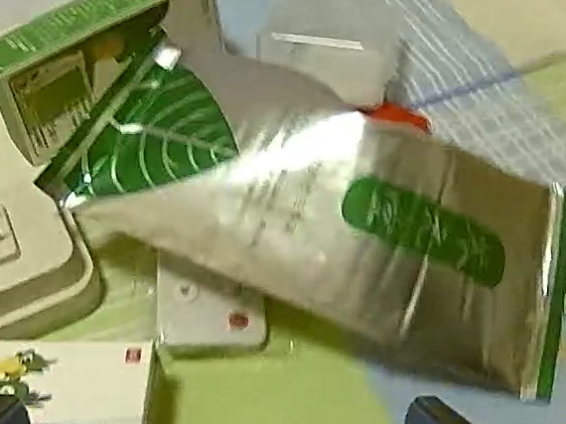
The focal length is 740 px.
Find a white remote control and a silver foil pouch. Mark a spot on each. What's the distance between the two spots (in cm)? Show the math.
White remote control: pixel (205, 314), depth ≈ 26.2 cm
Silver foil pouch: pixel (226, 162), depth ≈ 24.9 cm
Offset across the image ≈ 5.3 cm
Depth offset = 26.2 - 24.9 = 1.3 cm
Distance = sqrt(offset across the image^2 + depth offset^2) = sqrt(5.3^2 + 1.3^2) = 5.5 cm
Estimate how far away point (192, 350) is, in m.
0.259
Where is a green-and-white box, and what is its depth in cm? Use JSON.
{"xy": [50, 68], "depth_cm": 31.6}
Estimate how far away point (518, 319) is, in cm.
23.6
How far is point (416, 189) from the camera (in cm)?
23.3
